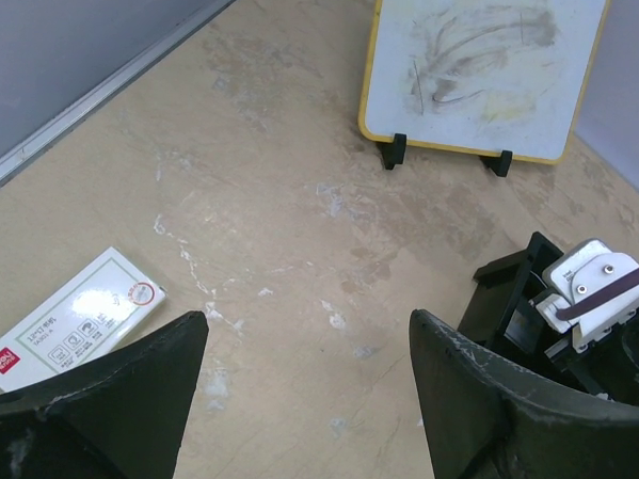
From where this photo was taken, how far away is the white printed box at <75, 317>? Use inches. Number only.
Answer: 11.4
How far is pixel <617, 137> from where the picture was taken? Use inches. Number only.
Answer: 23.4
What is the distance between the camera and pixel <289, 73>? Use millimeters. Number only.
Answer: 458
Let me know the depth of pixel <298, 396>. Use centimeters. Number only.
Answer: 35.5
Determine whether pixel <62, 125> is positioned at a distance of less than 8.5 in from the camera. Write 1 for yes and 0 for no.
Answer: 0
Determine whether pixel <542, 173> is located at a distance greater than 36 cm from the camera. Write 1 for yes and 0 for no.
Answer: 1
